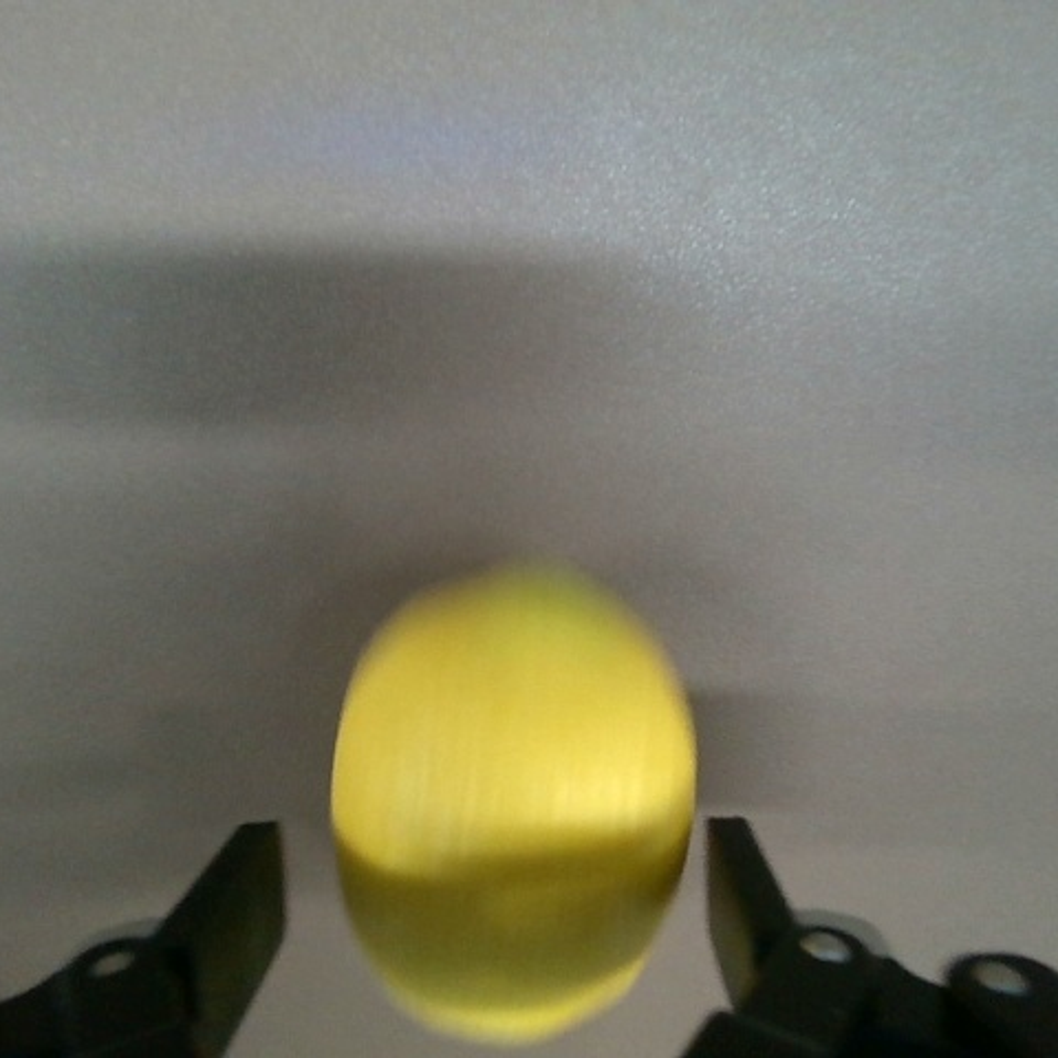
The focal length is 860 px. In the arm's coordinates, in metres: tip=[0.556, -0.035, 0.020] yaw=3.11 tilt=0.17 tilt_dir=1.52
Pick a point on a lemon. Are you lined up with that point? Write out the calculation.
Lemon: at (514, 827)
Going straight down, the gripper lands at: (496, 842)
Gap right in the picture: about 0.005 m
Gap up in the picture: about 0.028 m
Picture right, in the arm's axes = (cos(yaw), sin(yaw)) = (cos(3.11), sin(3.11)) = (-1.000, 0.032)
Picture up, in the arm's axes = (-sin(yaw), cos(yaw)) = (-0.032, -1.000)
Move = gap right * picture right + gap up * picture up = 0.005 * (-1.000, 0.032) + 0.028 * (-0.032, -1.000) = (-0.006, -0.028) m
Target = tip + move = (0.556, -0.035) + (-0.006, -0.028) = (0.550, -0.063) m
Distance to move = sqrt((-0.006)^2 + (-0.028)^2) = 0.029 m
Lined up (within 0.02 m)? 0.029 >= 0.02, so no
